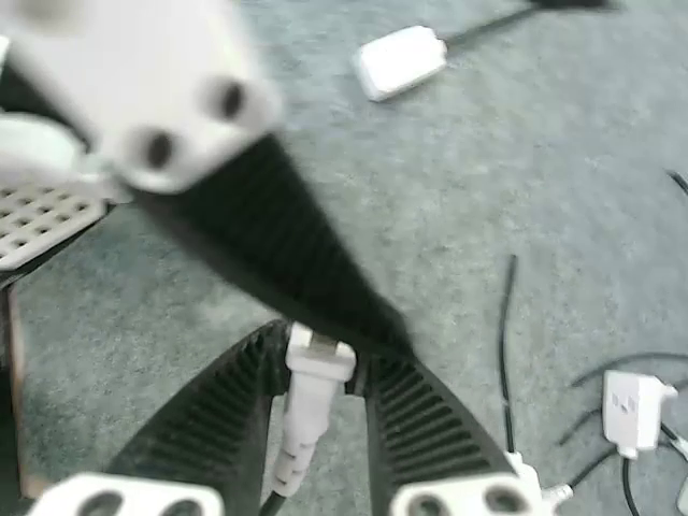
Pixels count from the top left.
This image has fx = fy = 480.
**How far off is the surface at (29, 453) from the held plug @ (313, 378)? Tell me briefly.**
approx 20.5 centimetres

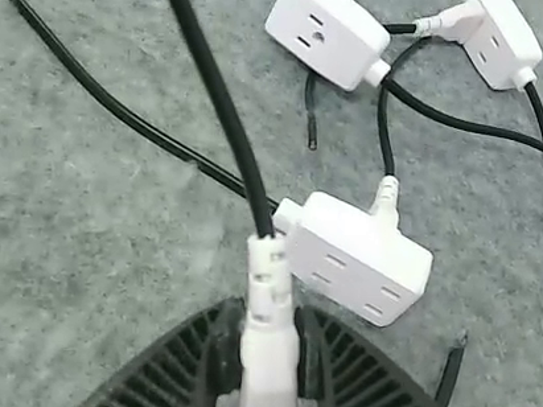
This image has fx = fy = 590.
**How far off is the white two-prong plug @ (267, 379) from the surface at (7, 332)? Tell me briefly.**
approx 9.4 centimetres

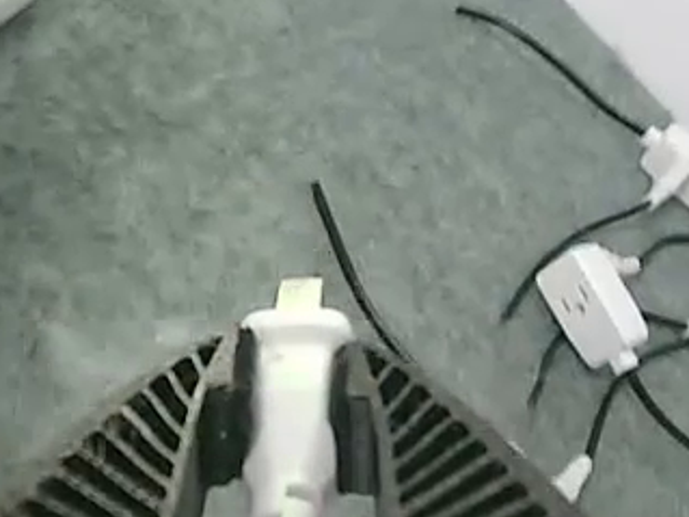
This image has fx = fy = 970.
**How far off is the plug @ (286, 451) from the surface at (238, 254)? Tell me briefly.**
approx 28.0 centimetres

